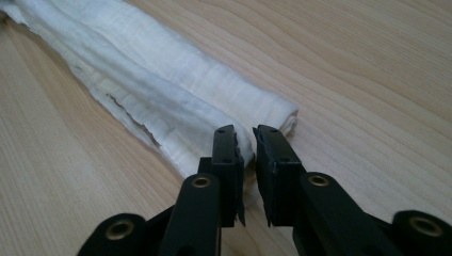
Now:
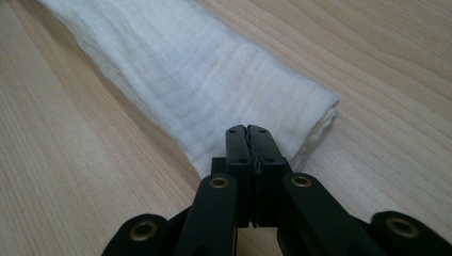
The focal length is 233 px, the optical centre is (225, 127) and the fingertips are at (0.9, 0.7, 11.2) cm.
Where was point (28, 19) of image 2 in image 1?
[27, 51]
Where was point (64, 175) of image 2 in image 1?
[53, 189]
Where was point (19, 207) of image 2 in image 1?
[10, 220]
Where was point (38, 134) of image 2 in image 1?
[31, 153]
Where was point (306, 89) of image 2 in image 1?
[270, 100]
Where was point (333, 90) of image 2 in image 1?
[296, 102]
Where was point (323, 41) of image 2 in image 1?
[288, 61]
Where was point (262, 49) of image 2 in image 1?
[233, 69]
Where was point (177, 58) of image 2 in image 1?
[159, 79]
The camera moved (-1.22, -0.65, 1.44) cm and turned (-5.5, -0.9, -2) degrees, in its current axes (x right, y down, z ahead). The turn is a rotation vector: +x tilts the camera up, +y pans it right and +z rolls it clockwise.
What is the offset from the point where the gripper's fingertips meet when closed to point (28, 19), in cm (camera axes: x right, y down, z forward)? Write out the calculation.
In image 1: (27, 51)
Lens distortion: small
Corrected for the turn = (27, 51) rotated by (5.5, 0.9, 2) degrees = (29, 19)
Parallax in x = 29 - 28 = 1 px, too small to triangulate
Depth by eye ≈ 17.2 cm
Right of the camera ≈ -14.7 cm
Down from the camera ≈ -8.1 cm
From the fingertips = (right, down, depth) - fingertips = (-14.7, -8.1, 17.2) - (0.9, 0.7, 11.2) = (-15.6, -8.8, 6.0) cm
Would closing now pinch that exact spot? no
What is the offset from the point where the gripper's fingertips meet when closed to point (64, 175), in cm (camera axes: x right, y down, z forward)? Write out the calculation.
In image 1: (53, 189)
Lens distortion: small
Corrected for the turn = (53, 189) rotated by (5.5, 0.9, 2) degrees = (60, 159)
Parallax in y = 159 - 175 = -16 px
Pixels from centre = 159 - 127 = 32 px
Depth = (focal length × move down - pixels from centre × move ahead) / parallax = (233 × (-0.65) - 32 × 1.44) / (-16) = (-151.45 - 46.08) / (-16) = -197.53 / (-16) = 12.3 cm
Right of the camera = (x - centre x) × depth / focal length = (64 - 225) × 12.3 / 233 = -8.5 cm
Down from the camera = (y - centre y) × depth / focal length = (175 - 127) × 12.3 / 233 = 2.5 cm
From the fingertips = (right, down, depth) - fingertips = (-8.5, 2.5, 12.3) - (0.9, 0.7, 11.2) = (-9.4, 1.8, 1.1) cm
Would closing now pinch that exact spot? no
